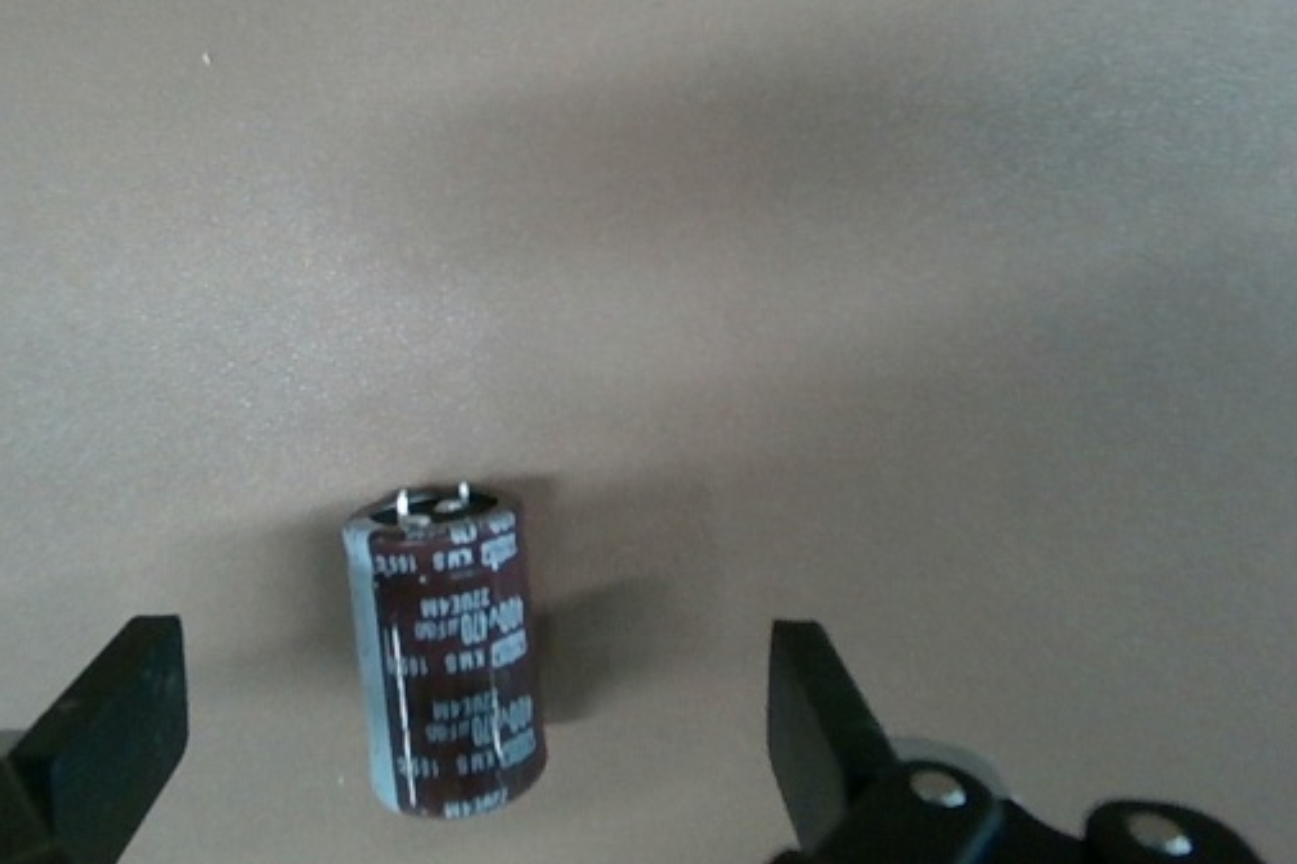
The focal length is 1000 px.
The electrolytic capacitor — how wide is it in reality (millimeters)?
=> 28 mm
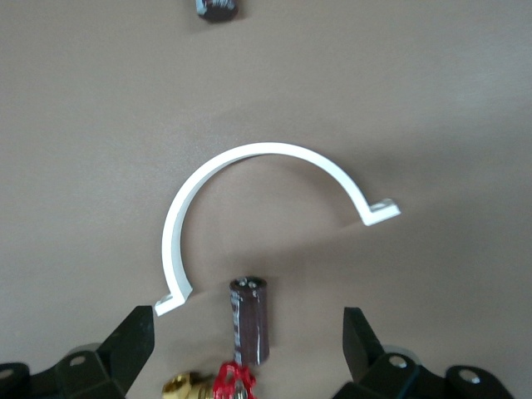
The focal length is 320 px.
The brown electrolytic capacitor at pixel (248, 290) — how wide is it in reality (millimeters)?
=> 26 mm
